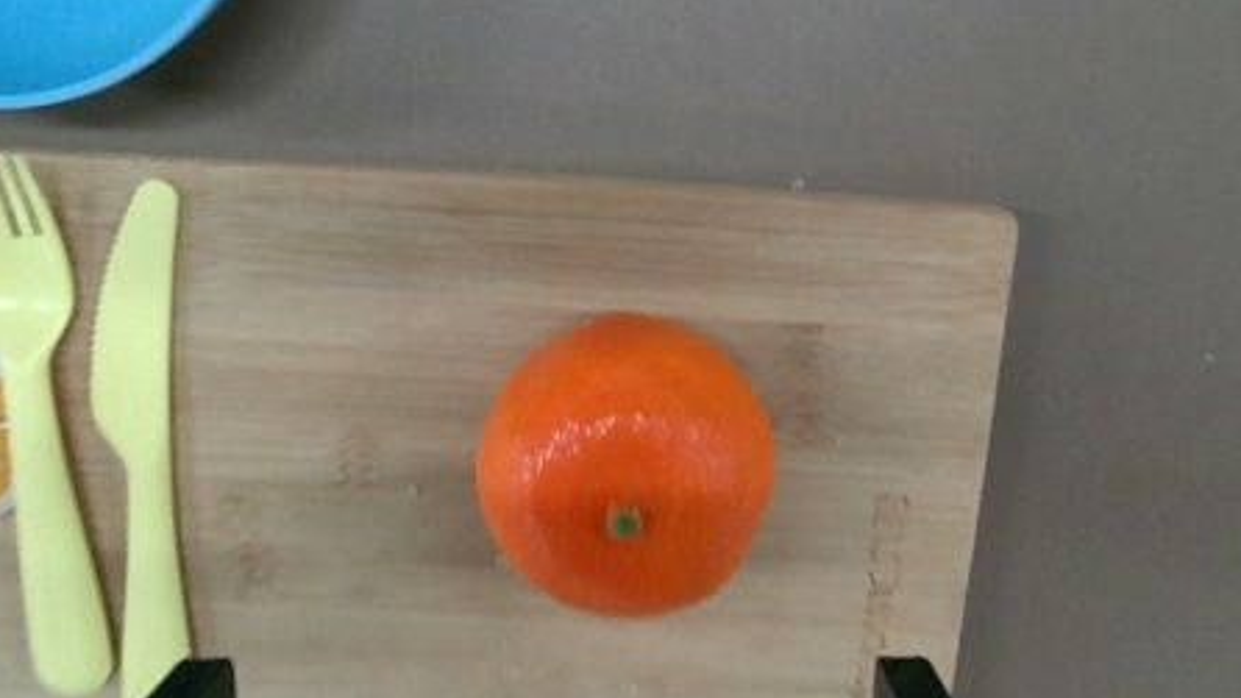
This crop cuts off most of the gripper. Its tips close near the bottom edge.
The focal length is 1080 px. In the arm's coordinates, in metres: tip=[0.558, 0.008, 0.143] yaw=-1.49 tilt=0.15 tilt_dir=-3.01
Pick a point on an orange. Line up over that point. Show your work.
Orange: pixel (627, 457)
Where the gripper would land: (579, 446)
Error right in the image ≈ 0.012 m
Error up in the image ≈ -0.003 m
Image right, in the arm's axes = (cos(yaw), sin(yaw)) = (cos(-1.49), sin(-1.49)) = (0.081, -0.997)
Image up, in the arm's axes = (-sin(yaw), cos(yaw)) = (0.997, 0.081)
Move = error right × image right + error up × image up = 0.012 × (0.081, -0.997) + (-0.003) × (0.997, 0.081) = (-0.002, -0.012) m
Goal = tip + move = (0.558, 0.008) + (-0.002, -0.012) = (0.556, -0.004) m
Length of the move = √((-0.002)² + (-0.012)²) = 0.012 m
Already lined up (within 0.02 m)? 0.012 < 0.02, so yes
